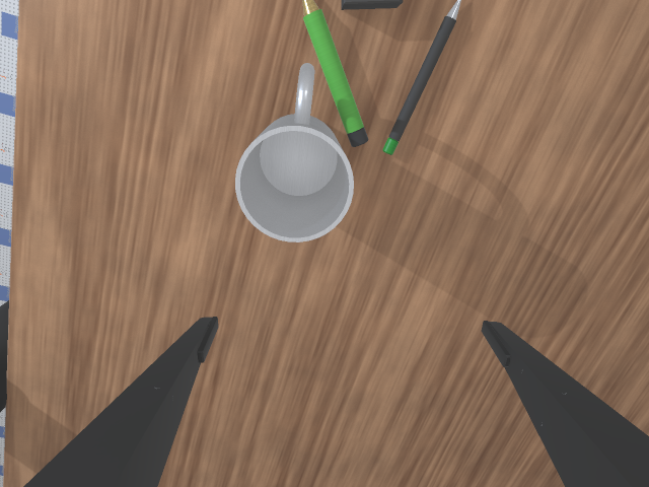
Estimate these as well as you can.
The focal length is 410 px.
**Is the camera closer to the pen @ (422, 79) than to point (14, 459)?
1: No
2: Yes**
2

**From the camera's point of view, which is nearer: the marker @ (334, 72) or point (278, 288)?
1: point (278, 288)
2: the marker @ (334, 72)**
2

**I need to know which of point (247, 477) and the mug @ (295, 174) is farther from the camera.
1: the mug @ (295, 174)
2: point (247, 477)**
2

**Between point (32, 351) and the marker @ (334, 72), how far is it?
1: 13.7 cm
2: 28.2 cm
3: 40.5 cm
4: 19.6 cm**
3

**Point (32, 351) — depth?
1: 26.2 cm
2: 41.8 cm**
2

